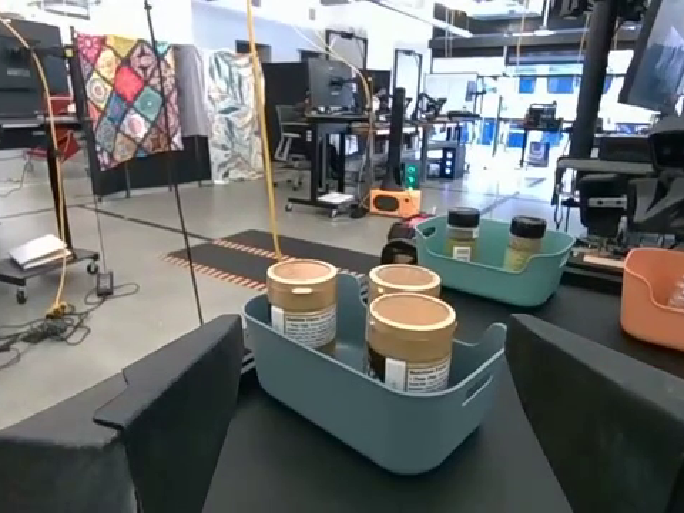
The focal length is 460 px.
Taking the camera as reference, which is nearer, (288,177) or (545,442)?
(545,442)

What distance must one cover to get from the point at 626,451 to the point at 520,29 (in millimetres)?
6061

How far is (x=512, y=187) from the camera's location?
15.899 feet

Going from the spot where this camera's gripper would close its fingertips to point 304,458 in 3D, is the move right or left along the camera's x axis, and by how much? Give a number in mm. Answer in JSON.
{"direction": "left", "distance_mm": 35}

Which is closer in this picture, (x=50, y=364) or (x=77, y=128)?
(x=50, y=364)

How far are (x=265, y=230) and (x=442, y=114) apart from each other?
8.231ft

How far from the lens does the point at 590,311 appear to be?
604 millimetres

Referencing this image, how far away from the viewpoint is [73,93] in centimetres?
247.3

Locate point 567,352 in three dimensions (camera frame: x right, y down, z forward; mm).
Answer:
(40, 17, 83)

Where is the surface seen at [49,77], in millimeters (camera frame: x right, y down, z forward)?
(-1520, -929, 2346)

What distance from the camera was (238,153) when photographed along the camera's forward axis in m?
5.99

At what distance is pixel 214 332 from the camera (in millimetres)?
93

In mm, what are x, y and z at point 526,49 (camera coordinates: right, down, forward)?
(2070, -2329, 5229)

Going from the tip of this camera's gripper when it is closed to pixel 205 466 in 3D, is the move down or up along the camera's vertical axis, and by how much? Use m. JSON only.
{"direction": "down", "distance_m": 0.020}

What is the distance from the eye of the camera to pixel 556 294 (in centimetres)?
65.5

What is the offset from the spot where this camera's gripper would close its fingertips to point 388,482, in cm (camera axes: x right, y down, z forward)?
(2.5, 13.6, 20.7)

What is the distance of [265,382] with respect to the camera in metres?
0.39

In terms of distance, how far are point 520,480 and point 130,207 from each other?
5.08 m

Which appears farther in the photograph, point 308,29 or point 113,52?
point 308,29

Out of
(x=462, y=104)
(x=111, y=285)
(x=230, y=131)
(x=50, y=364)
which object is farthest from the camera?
(x=230, y=131)

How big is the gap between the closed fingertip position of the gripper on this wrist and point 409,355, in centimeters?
19.6

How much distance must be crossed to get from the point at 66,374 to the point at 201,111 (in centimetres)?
433.0

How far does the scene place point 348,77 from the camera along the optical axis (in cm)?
439.3

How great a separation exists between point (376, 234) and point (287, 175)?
205.3 cm

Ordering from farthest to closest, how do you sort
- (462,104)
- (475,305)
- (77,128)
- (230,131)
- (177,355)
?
(230,131), (462,104), (77,128), (475,305), (177,355)

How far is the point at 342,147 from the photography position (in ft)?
15.19

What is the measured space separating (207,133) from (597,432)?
6024mm
